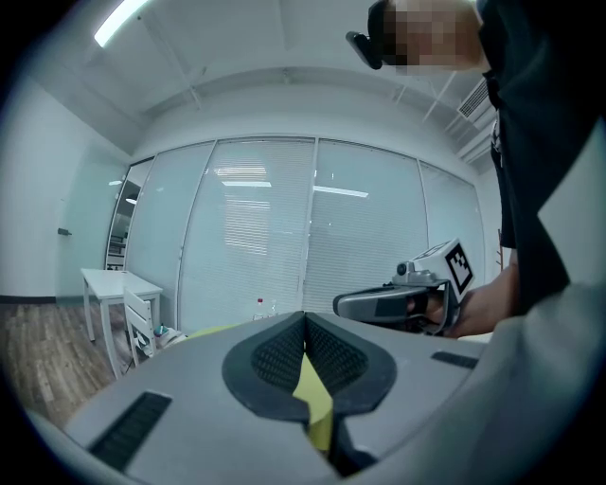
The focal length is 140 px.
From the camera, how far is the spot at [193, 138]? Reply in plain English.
1.28 metres.
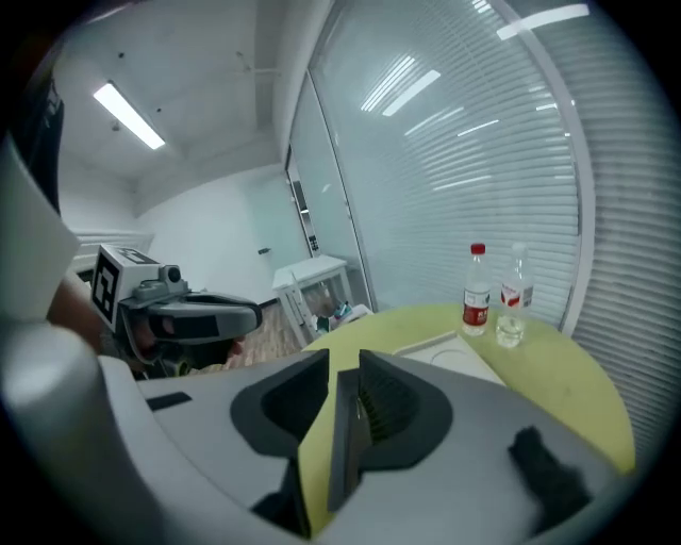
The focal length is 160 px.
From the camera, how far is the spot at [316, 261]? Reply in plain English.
1.73 metres.
